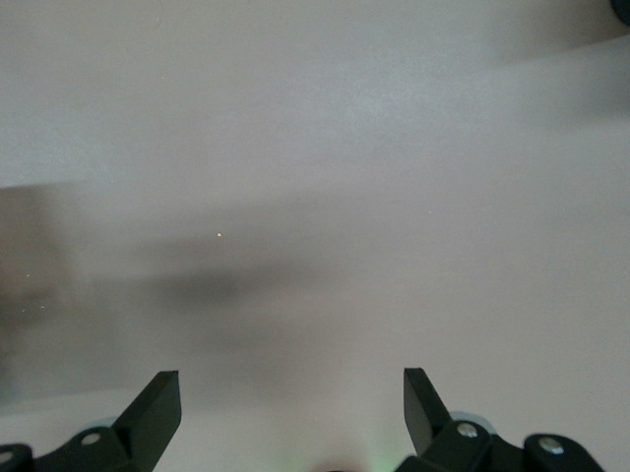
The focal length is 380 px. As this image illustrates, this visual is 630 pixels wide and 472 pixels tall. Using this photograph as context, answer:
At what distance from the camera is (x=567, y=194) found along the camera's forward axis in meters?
0.54

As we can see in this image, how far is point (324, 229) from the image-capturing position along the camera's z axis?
1.845ft

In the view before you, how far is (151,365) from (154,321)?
0.268ft

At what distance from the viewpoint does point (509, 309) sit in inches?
22.96

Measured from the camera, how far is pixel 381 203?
55.0 centimetres

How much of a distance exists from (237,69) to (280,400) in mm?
518

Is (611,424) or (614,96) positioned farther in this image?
(611,424)

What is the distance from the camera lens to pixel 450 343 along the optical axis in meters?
0.60

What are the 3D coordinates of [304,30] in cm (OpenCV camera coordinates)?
(-1.7, -27.2, 49.8)

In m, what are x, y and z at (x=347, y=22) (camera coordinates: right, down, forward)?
(0.040, -0.282, 0.494)

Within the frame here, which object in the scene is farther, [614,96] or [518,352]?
[518,352]

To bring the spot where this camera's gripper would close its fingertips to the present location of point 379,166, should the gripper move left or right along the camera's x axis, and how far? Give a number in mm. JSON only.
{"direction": "right", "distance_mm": 98}

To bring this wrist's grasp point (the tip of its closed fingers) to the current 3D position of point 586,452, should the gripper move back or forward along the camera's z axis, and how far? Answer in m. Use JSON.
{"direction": "back", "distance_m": 0.071}

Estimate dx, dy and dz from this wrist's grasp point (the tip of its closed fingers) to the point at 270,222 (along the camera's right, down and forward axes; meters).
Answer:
(-0.059, -0.082, 0.399)

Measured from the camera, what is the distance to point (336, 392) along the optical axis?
2.061ft

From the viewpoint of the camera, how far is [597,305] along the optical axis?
1.893 ft

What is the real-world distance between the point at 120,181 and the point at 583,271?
0.70 meters

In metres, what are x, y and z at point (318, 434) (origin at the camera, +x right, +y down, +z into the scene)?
(0.002, 0.337, 0.649)

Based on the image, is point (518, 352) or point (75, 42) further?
point (518, 352)

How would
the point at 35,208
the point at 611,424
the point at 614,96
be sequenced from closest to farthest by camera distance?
1. the point at 614,96
2. the point at 35,208
3. the point at 611,424

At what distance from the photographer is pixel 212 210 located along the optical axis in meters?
0.56

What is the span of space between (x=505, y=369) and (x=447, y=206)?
28.7 centimetres

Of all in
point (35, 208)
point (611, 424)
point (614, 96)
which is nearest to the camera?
point (614, 96)

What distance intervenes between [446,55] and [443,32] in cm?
2.8

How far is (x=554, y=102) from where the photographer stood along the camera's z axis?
1.672 ft

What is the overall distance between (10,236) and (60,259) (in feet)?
0.27

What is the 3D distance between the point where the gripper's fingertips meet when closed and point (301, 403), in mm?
520
